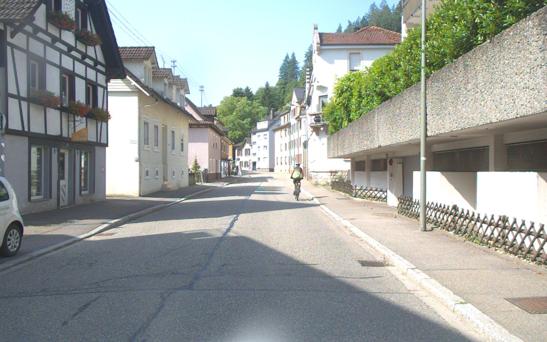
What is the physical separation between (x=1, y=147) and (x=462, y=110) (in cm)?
1203

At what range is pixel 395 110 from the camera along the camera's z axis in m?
13.8

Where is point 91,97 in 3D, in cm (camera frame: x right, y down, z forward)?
(-753, -289, 1970)

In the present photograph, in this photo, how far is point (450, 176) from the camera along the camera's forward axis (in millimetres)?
12402

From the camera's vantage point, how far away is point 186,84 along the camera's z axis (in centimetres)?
3581

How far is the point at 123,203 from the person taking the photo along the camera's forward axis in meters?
20.6

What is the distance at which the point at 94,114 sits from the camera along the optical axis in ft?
62.0

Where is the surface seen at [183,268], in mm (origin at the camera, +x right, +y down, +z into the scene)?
(-1368, 1412, 7261)

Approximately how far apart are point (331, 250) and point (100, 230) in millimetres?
6801

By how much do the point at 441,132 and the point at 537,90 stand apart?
3699 millimetres

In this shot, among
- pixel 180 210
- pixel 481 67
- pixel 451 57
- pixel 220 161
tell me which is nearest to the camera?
pixel 481 67

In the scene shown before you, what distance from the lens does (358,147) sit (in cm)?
1996

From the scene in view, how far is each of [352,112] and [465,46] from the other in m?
13.2

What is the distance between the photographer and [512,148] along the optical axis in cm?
1080

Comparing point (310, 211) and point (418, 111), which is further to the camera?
point (310, 211)

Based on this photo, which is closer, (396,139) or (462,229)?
(462,229)

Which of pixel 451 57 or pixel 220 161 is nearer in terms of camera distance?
pixel 451 57

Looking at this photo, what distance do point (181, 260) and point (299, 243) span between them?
2.79 m

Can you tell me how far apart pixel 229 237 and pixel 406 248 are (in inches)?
148

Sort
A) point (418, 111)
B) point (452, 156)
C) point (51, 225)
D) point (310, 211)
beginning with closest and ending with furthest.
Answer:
point (418, 111) → point (51, 225) → point (452, 156) → point (310, 211)

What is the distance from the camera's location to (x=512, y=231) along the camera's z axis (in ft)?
25.5

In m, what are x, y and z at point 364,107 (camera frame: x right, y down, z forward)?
(3.79, -2.50, 19.87)

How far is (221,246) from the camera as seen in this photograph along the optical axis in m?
9.08
